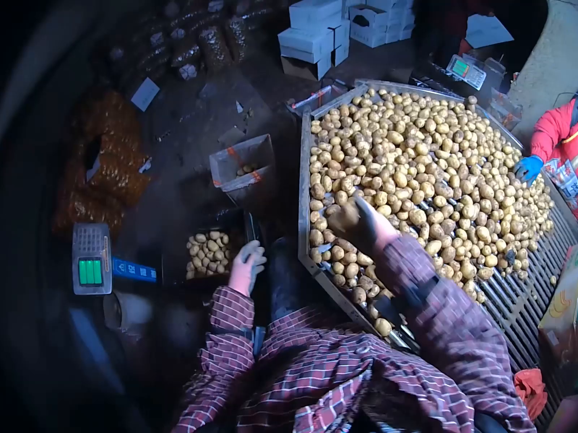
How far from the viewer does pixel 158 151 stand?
172.3 centimetres

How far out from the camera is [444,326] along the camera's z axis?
24.1 cm

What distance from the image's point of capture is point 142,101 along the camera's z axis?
5.349ft

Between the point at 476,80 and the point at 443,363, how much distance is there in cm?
154.0

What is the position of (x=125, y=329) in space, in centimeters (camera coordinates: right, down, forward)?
(-112.7, 74.5, 104.0)

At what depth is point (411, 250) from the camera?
316mm

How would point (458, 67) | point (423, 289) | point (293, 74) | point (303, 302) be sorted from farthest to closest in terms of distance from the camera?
point (293, 74), point (458, 67), point (303, 302), point (423, 289)

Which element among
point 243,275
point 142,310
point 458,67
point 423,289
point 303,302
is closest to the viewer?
point 423,289

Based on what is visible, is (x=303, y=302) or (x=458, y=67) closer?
(x=303, y=302)

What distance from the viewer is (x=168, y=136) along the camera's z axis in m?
1.746

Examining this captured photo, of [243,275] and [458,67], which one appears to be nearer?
[243,275]

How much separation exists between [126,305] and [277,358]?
130.4cm

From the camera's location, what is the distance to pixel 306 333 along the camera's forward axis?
0.430 metres

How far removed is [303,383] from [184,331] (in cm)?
161.4

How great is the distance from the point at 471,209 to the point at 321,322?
534 millimetres

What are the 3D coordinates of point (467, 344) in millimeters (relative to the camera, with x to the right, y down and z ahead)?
(240, 186, 195)

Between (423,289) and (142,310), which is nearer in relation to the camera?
(423,289)

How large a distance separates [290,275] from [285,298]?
0.205 ft

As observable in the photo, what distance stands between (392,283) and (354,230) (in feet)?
0.457

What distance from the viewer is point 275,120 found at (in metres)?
1.673

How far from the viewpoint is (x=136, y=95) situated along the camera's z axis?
5.258 feet

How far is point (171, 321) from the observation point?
4.379ft

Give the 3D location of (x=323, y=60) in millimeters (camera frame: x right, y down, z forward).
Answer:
(252, -1354, 1558)
